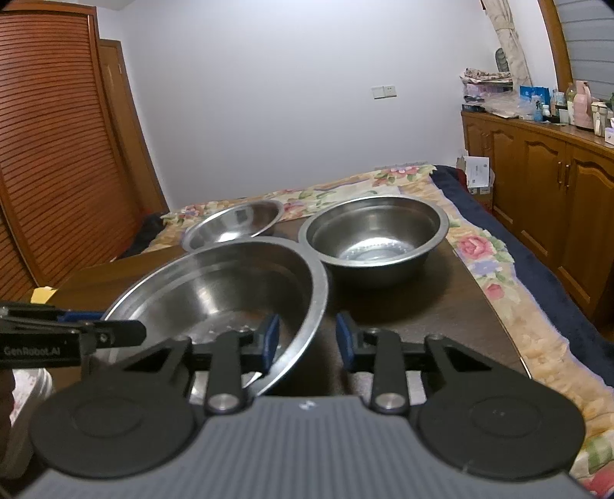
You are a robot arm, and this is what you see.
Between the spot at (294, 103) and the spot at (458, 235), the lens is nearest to the spot at (458, 235).
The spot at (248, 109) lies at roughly 1.8 meters from the camera.
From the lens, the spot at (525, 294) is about 0.5 meters away.
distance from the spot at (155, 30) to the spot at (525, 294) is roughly 2.6 meters
